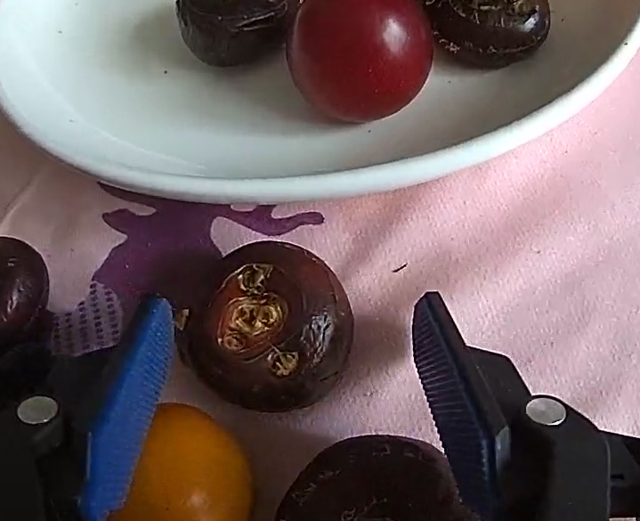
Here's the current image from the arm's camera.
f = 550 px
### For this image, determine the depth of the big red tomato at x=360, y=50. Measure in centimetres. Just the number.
13

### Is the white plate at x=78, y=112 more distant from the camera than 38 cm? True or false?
False

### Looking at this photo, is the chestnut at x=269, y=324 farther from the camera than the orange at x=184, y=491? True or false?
True

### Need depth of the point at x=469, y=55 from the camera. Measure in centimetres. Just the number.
15

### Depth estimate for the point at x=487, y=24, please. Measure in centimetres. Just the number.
14

